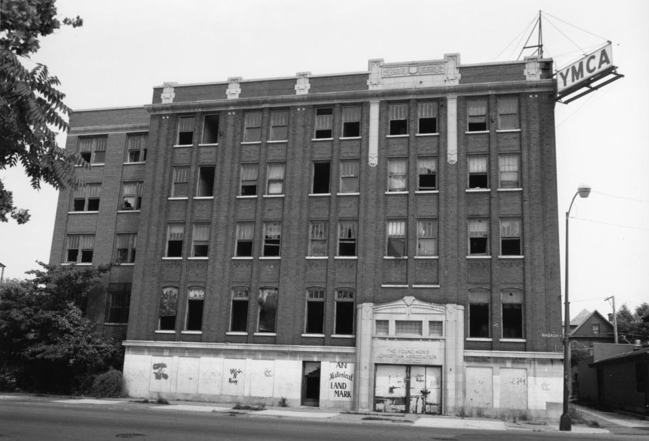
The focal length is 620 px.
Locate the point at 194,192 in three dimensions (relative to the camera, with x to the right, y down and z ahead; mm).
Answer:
(-8324, -1794, 39438)

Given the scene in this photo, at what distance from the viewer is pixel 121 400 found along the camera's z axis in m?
34.1

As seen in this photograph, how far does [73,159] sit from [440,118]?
29030 mm

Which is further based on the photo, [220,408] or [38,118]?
[220,408]

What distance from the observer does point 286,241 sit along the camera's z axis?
37062 millimetres

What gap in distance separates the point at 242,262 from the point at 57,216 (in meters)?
14.9

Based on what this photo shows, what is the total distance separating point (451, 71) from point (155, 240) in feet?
69.1

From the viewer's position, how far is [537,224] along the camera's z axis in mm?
34000

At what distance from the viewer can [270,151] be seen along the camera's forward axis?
128 ft

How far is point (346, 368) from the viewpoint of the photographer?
34.3 meters

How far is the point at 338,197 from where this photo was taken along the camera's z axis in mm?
37062

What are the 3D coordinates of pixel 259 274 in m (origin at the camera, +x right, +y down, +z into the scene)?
(-3.92, 3.23, 37.09)

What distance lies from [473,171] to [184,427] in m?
22.8

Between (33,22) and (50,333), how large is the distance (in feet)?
104

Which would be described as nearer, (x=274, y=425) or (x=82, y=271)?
(x=274, y=425)

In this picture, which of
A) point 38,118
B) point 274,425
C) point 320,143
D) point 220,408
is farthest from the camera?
point 320,143

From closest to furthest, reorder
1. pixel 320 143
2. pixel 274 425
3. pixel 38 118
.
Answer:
pixel 38 118 → pixel 274 425 → pixel 320 143

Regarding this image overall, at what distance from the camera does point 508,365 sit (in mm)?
32375

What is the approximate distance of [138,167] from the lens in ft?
139

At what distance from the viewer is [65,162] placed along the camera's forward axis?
10250mm

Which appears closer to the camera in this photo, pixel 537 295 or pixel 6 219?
pixel 6 219

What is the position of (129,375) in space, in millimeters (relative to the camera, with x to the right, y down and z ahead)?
(-11714, 9318, 37031)

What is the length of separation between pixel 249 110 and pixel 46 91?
1191 inches
